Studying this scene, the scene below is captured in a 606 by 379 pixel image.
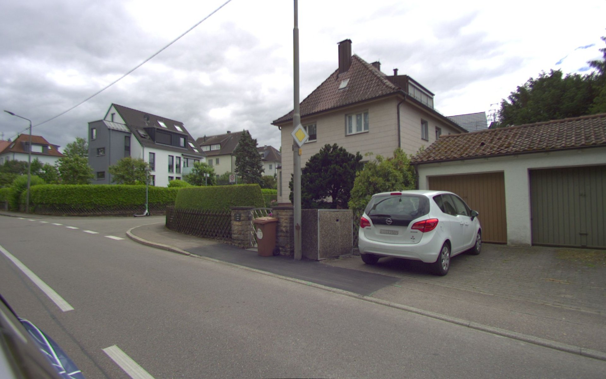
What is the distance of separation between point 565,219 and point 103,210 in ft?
93.5

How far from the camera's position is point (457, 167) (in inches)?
392

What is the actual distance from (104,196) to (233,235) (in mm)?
21444

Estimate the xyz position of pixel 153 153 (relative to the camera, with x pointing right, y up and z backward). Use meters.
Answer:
(-19.08, 4.55, -41.58)

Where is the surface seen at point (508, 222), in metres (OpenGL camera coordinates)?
(6.17, -0.96, -9.25)

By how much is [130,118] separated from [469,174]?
44656 mm

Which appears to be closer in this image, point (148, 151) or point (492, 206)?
point (492, 206)

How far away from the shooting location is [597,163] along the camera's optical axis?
314 inches

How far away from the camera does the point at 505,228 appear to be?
30.6 feet

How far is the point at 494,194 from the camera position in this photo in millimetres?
9498

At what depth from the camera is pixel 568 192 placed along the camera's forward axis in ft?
27.5

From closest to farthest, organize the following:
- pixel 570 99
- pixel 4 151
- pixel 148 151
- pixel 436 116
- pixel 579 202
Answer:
pixel 579 202 → pixel 570 99 → pixel 436 116 → pixel 148 151 → pixel 4 151

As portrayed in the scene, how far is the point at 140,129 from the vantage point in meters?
42.6

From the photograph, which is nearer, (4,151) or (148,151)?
(148,151)

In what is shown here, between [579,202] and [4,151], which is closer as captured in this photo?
[579,202]

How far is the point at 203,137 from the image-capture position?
6050 centimetres

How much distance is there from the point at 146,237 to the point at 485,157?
1100 centimetres

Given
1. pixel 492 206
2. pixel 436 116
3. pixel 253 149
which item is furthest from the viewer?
pixel 253 149

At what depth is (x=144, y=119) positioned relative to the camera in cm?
4472

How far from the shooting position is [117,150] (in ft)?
129

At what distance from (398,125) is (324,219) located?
11.0 m

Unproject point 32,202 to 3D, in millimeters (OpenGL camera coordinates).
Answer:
(-22463, -1199, -26634)

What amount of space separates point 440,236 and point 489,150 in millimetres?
5322
